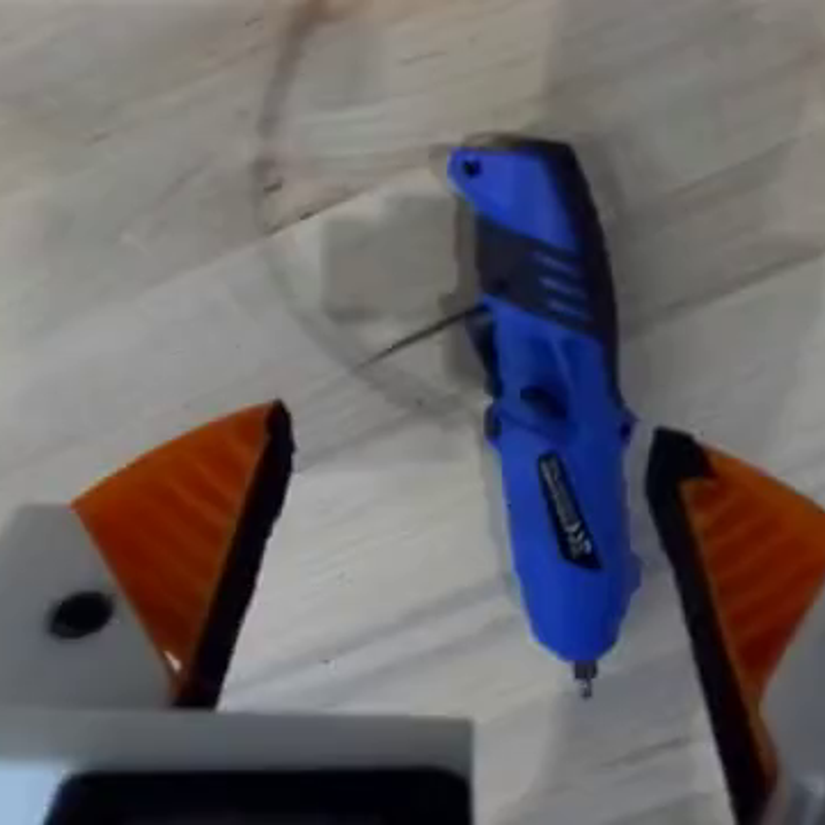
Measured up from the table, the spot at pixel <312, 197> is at 0.0 inches.
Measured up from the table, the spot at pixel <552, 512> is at 1.6 inches.
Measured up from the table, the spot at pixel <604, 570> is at 1.7 inches.
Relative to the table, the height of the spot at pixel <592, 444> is 1.5 inches.
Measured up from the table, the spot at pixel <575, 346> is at 1.4 inches.
